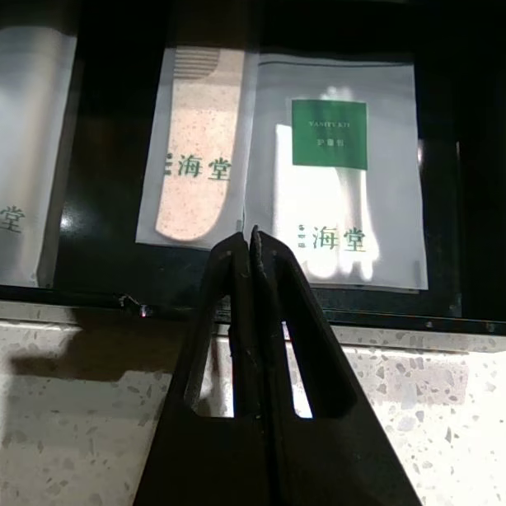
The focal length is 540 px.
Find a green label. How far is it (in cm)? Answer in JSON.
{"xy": [330, 134], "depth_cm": 22.6}
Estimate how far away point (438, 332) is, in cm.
17.0
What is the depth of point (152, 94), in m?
0.24
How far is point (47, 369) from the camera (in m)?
0.22
